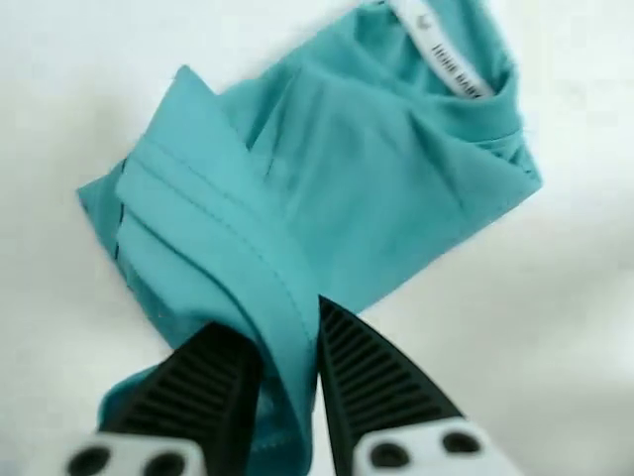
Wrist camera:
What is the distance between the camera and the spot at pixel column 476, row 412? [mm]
239 mm.
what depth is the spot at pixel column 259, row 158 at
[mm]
192 mm.
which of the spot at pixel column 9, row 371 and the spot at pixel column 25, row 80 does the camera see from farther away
The spot at pixel column 9, row 371.
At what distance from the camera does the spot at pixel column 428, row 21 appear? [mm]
193 mm.
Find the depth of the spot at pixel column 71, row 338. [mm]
235 mm.
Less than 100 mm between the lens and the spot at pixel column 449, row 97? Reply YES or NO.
NO.
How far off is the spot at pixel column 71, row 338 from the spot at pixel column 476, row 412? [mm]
217 mm.
